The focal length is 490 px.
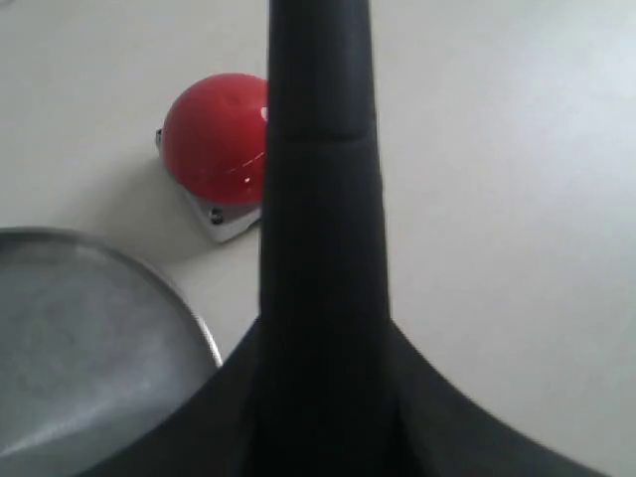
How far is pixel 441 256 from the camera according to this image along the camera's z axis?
0.325 meters

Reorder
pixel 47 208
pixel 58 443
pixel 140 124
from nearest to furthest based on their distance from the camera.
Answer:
pixel 58 443
pixel 47 208
pixel 140 124

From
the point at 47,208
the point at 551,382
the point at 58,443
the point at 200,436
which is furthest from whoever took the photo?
the point at 47,208

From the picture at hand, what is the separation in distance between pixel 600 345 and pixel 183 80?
0.338 m

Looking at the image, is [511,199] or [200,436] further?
[511,199]

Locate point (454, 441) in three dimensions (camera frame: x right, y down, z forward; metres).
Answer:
(0.018, 0.030, 0.066)

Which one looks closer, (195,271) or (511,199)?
(195,271)

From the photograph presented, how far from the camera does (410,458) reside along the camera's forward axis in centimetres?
6.8

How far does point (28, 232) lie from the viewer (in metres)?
0.309

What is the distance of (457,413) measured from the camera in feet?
0.241

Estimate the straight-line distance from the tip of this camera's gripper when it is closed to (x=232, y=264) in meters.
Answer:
0.204

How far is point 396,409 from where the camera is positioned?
0.252 ft

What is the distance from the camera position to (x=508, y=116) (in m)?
0.371

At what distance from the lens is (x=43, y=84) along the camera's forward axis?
36.5cm

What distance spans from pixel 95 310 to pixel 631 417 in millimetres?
326

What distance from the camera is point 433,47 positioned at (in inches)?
15.55

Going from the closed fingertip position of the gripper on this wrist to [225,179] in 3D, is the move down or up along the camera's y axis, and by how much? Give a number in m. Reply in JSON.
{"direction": "up", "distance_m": 0.053}

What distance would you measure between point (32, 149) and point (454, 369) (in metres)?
0.316

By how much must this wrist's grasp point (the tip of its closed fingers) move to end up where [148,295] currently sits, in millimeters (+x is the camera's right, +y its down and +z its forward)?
(-104, 17, 181)

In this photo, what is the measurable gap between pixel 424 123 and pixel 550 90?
0.346 ft

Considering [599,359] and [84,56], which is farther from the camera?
[84,56]

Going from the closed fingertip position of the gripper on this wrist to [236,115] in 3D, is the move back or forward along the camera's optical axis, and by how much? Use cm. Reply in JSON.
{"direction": "forward", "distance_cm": 15.5}

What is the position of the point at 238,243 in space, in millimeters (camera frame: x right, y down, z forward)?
(-51, 18, 322)

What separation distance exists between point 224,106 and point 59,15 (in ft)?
0.705

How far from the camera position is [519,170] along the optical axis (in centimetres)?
35.3

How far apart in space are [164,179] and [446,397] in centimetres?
29.3

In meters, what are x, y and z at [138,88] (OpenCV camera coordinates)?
(-0.132, -0.095, 0.367)
